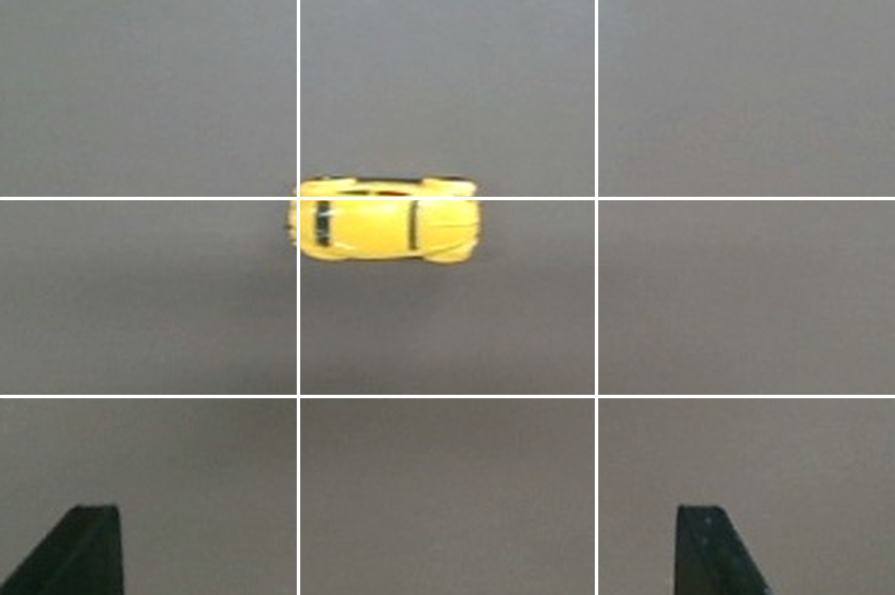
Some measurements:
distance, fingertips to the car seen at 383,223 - 14.0 in
